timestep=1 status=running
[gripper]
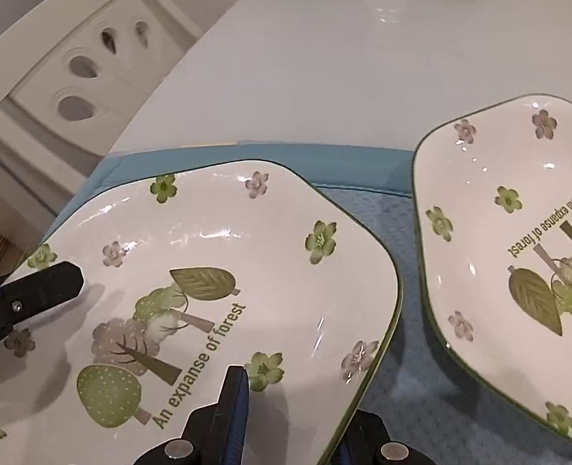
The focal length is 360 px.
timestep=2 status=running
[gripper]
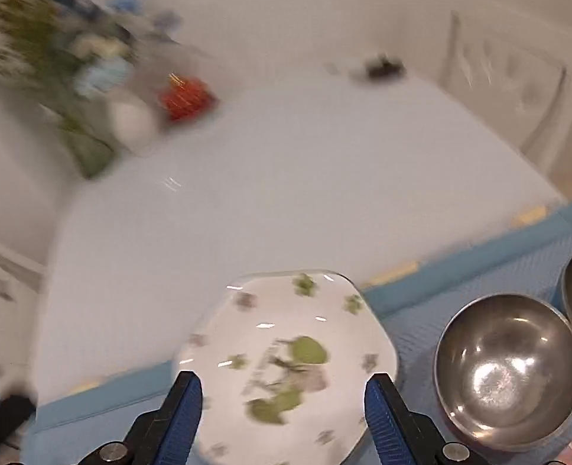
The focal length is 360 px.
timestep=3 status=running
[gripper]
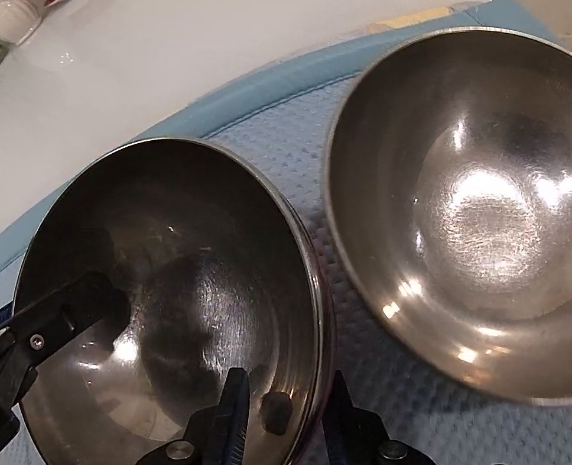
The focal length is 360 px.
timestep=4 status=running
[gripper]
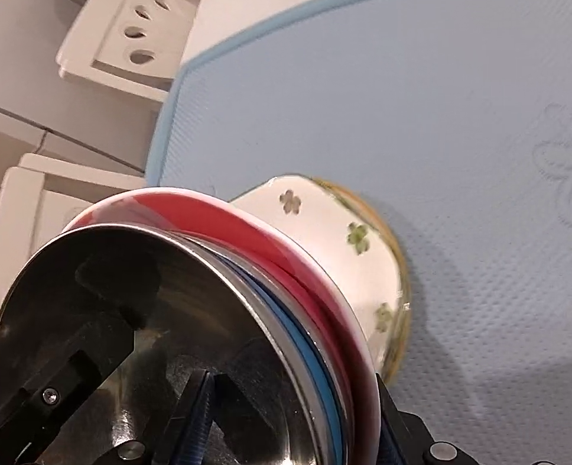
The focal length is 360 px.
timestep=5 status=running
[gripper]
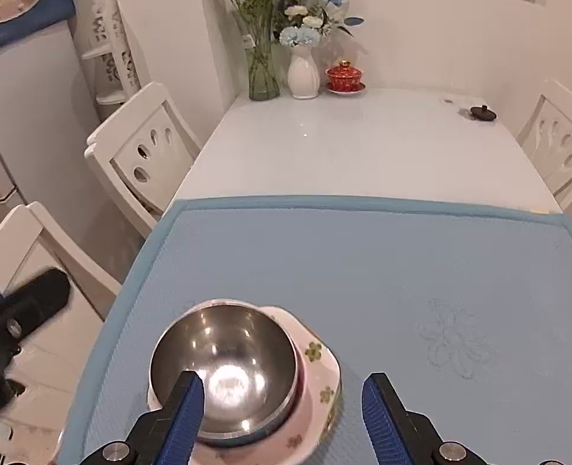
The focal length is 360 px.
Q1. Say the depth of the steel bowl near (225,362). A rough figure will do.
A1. about 29 cm

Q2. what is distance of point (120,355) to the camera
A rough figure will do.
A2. about 41 cm

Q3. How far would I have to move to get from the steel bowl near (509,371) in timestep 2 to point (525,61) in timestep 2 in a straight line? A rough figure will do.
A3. about 51 cm

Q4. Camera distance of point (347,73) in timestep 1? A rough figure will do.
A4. about 29 cm

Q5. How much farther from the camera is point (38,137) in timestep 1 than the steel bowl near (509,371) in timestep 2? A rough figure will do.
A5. 10 cm

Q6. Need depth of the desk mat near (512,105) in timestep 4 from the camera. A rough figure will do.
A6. about 22 cm

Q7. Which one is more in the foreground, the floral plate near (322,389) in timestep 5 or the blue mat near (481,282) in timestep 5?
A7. the floral plate

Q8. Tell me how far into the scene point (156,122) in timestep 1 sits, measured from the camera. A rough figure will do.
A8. about 33 cm

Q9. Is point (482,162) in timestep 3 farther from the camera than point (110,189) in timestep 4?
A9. nope

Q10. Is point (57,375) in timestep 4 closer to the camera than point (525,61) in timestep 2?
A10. yep

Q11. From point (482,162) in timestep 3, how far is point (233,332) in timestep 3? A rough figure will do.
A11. about 11 cm

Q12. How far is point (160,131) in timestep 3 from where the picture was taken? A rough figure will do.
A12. about 21 cm

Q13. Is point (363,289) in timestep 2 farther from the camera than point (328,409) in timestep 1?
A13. yep

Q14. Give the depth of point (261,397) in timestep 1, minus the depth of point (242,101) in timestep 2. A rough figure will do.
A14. -59 cm

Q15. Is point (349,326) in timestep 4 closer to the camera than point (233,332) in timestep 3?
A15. yep

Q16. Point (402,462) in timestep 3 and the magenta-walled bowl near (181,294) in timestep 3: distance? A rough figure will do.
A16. about 10 cm

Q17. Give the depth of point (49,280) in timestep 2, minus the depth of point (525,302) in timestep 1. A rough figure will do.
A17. 38 cm

